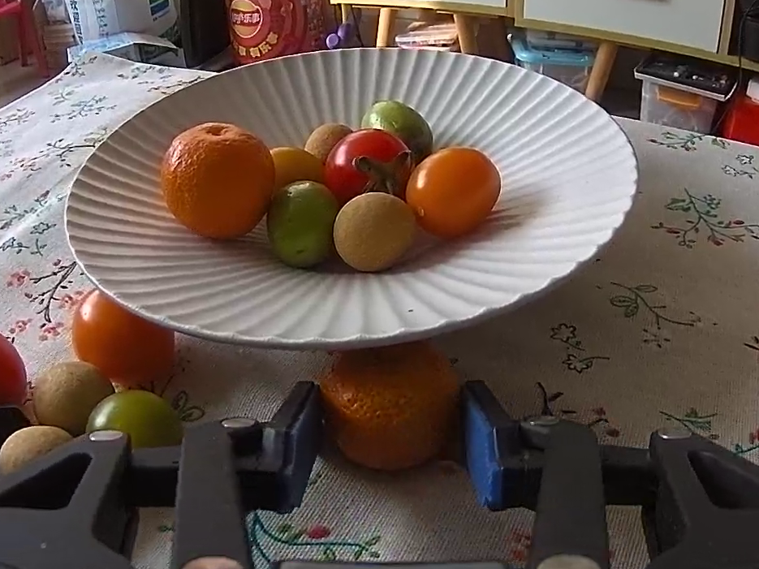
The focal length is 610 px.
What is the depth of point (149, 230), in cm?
20.4
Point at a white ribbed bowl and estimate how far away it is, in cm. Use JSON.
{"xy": [567, 168], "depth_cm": 21.7}
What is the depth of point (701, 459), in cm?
7.8
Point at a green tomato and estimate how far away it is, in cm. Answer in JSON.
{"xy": [391, 116], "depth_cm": 24.6}
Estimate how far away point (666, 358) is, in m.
0.176
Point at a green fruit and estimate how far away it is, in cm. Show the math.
Position in the image: (301, 215)
Edges: (293, 265), (308, 182)
Size in the image = √((308 − 293)² + (265 − 182)²) = 84 px
True size ≈ 2.9 cm
Distance from the camera = focal length × true size / size in the image = 610 × 2.9 / 84 = 21.1 cm
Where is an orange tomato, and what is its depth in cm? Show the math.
Position in the image: (454, 190)
Edges: (417, 218), (491, 162)
Size in the image = √((491 − 417)² + (218 − 162)²) = 93 px
True size ≈ 3.2 cm
Distance from the camera = focal length × true size / size in the image = 610 × 3.2 / 93 = 21.0 cm
